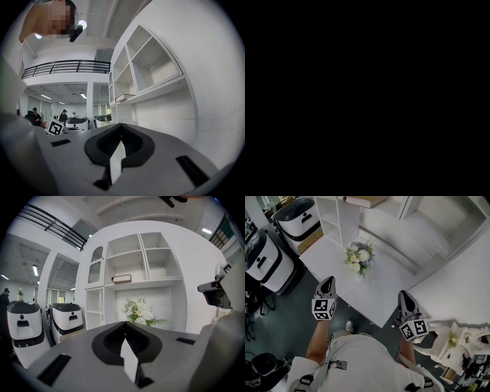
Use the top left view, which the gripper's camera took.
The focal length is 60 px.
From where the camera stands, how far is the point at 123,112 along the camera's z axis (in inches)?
28.80

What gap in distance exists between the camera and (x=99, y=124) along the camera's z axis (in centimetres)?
118.9

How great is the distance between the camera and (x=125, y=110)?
2.468 feet

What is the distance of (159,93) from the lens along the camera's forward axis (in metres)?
0.377

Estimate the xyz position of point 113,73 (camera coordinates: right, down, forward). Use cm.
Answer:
(-13.5, -34.1, 80.9)

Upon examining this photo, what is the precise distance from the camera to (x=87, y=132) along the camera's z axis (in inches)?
2.59

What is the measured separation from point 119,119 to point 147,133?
0.668m

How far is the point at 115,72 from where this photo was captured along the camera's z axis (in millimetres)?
828

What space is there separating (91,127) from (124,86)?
1643mm

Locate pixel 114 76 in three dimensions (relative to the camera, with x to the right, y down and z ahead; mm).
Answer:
(-117, -304, 807)

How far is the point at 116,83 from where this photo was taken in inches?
31.28

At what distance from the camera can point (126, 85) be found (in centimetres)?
86.3

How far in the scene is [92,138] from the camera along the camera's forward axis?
0.185ft

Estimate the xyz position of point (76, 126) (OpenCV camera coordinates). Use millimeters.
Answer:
(-927, 612, 918)
